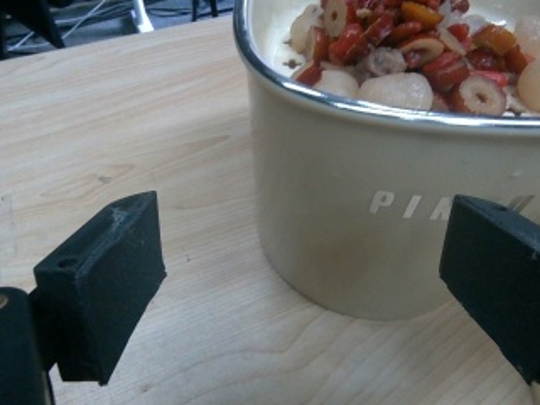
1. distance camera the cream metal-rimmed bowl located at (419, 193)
4.4 in
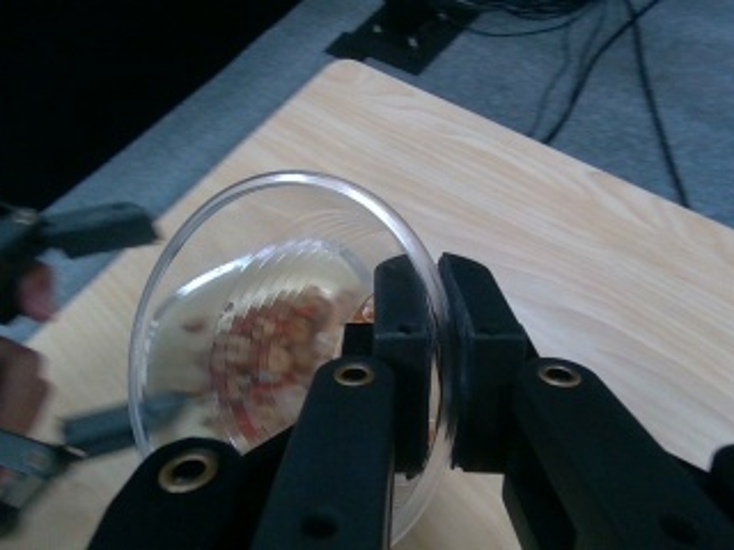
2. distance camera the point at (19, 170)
42.8 in
